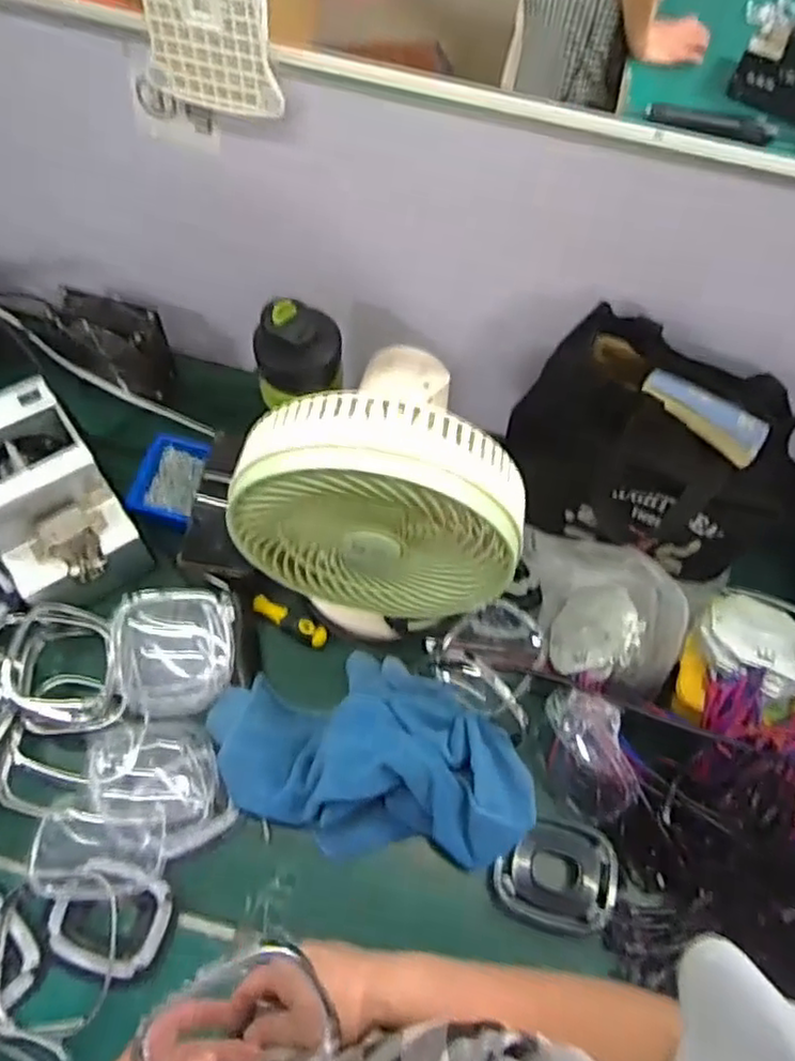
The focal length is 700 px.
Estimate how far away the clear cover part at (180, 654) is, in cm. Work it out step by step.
Endpoints: (172, 589), (172, 719)
Physical size ≈ 12.9 cm
Size in pixels = 719 − 589 = 130 px
Depth = focal length × physical size ÷ size in pixels = 700 × 12.9 ÷ 130 = 69.5 cm
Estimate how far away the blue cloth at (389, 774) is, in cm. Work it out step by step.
Endpoints: (212, 737), (531, 774)
Physical size ≈ 30.3 cm
Size in pixels = √((531 − 212)² + (774 − 737)²) = 321 px
Depth = focal length × physical size ÷ size in pixels = 700 × 30.3 ÷ 321 = 66.1 cm
